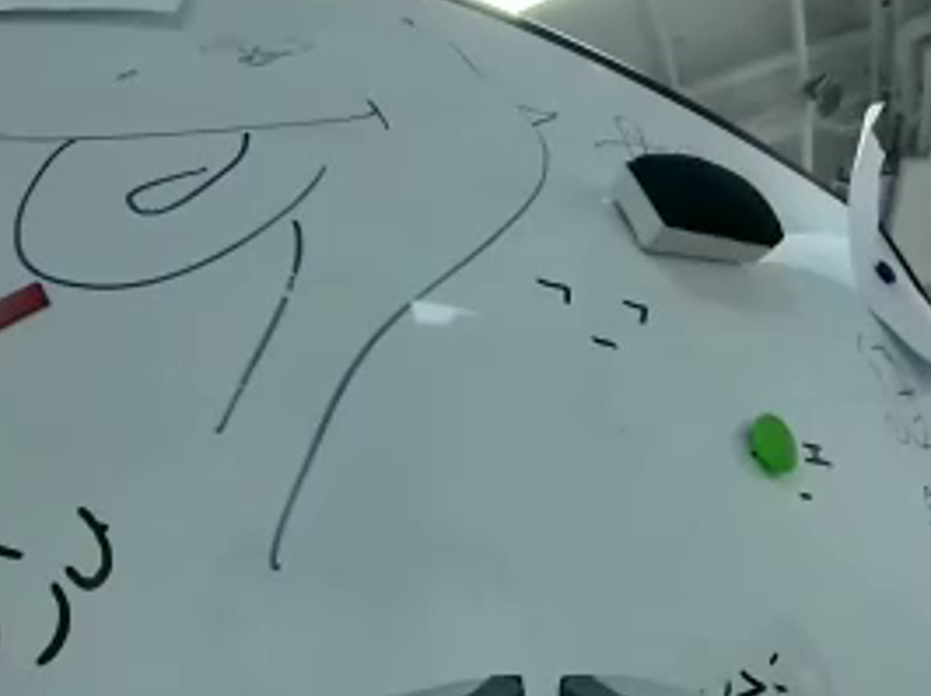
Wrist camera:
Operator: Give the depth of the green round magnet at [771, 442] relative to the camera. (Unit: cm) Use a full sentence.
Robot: Relative to the camera, the green round magnet at [771, 442] sits at a depth of 23.5 cm.
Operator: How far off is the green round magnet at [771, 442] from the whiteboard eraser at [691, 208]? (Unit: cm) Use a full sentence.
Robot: The 3D distance between the whiteboard eraser at [691, 208] and the green round magnet at [771, 442] comes to 13.3 cm.
